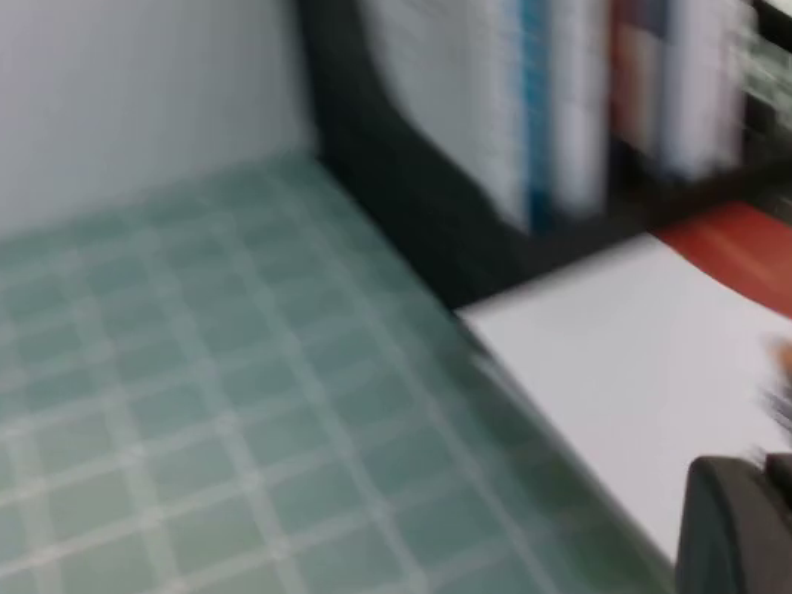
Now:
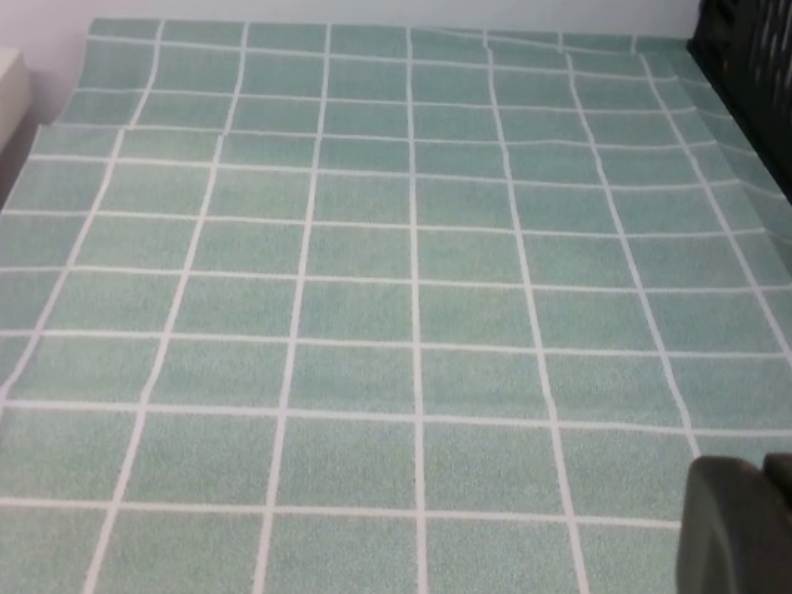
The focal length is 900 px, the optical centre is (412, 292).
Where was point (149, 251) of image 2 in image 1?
out of view
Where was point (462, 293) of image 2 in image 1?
[181, 511]
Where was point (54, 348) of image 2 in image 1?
out of view
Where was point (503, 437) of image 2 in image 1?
out of view
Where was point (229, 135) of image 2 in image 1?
out of view
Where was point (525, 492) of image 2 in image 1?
out of view
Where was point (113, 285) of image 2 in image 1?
out of view
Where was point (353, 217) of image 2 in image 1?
[60, 466]
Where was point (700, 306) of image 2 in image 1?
[387, 442]
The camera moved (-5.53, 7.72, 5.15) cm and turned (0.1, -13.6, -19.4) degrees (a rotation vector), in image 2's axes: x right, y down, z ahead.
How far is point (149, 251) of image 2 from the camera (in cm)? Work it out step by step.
Same point in image 1: out of view, so can't triangulate
Depth ≈ 39.6 cm
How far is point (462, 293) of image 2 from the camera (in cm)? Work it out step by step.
Same point in image 1: (181, 511)
Lens distortion: small
With the camera's turn undone = (181, 511) rotated by (-0.1, 13.6, 19.4) degrees = (339, 453)
Parallax in y = 453 − 293 = 160 px
Pixels from centre = 453 − 292 = 161 px
Depth = (focal length × move down − pixels from centre × move ahead) ÷ parallax = (900 × 7.72 − 161 × 5.15) ÷ 160 = (6948 − 829.15) ÷ 160 = 6118.85 ÷ 160 = 38.2 cm
